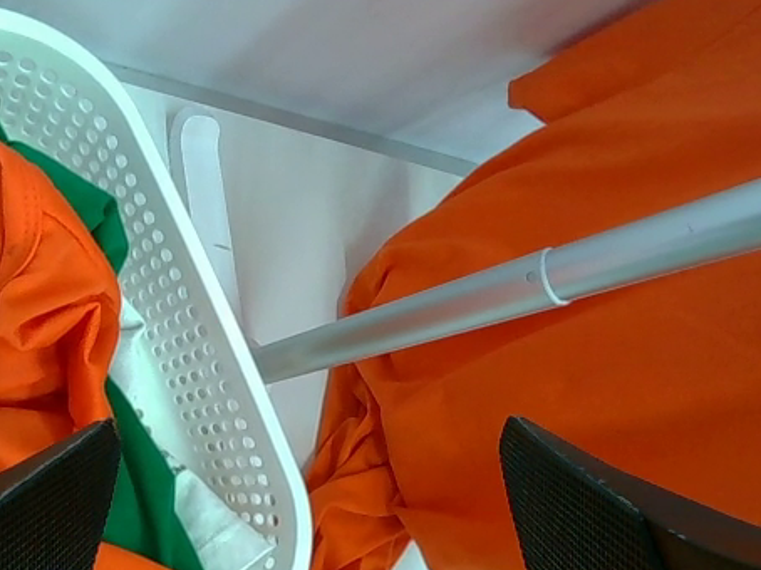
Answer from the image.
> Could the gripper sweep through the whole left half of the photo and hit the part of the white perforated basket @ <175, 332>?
Yes.
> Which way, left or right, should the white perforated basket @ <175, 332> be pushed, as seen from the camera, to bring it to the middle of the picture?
Right.
